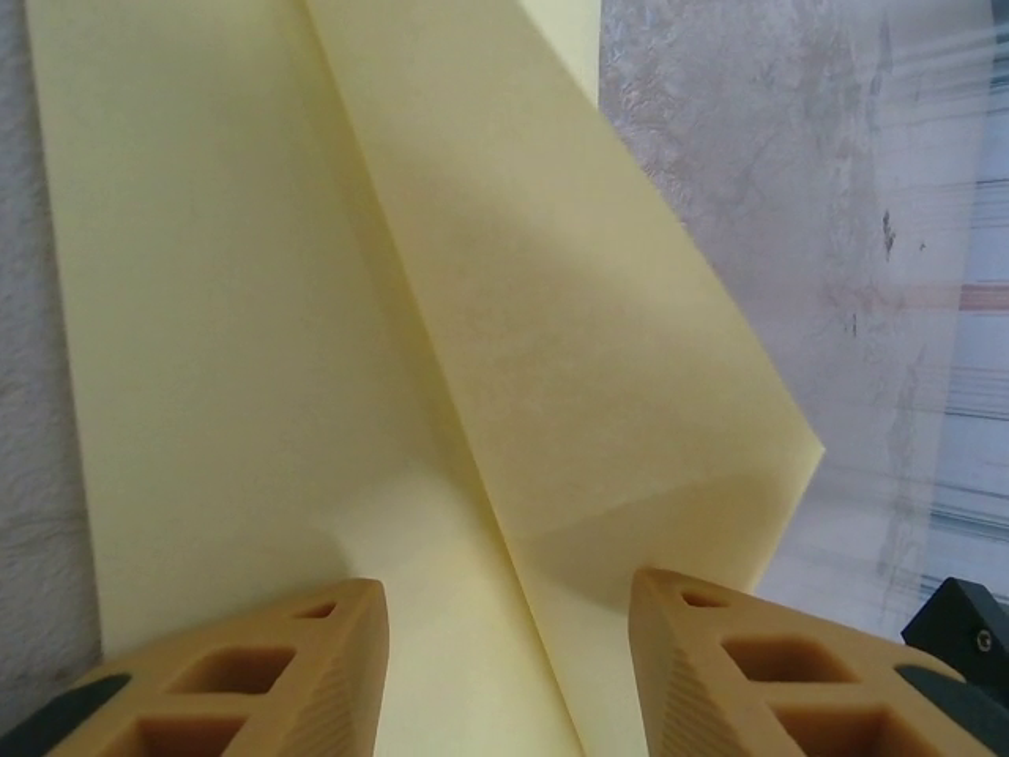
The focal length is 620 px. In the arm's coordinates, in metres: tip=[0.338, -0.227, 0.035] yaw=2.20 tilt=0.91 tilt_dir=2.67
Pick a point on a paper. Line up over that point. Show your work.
Paper: at (323, 363)
Going straight down, the gripper lands at: (421, 566)
Offset right in the picture ≈ -0.018 m
Offset up in the picture ≈ 0.037 m
Picture right, in the arm's axes = (cos(yaw), sin(yaw)) = (cos(2.20), sin(2.20)) = (-0.589, 0.808)
Picture up, in the arm's axes = (-sin(yaw), cos(yaw)) = (-0.808, -0.589)
Move = offset right × picture right + offset up × picture up = -0.018 × (-0.589, 0.808) + 0.037 × (-0.808, -0.589) = (-0.019, -0.036) m
Goal = tip + move = (0.338, -0.227) + (-0.019, -0.036) = (0.319, -0.263) m
Distance to move = √((-0.019)² + (-0.036)²) = 0.041 m
Already lined up (within 0.02 m)? 0.041 ≥ 0.02, so no
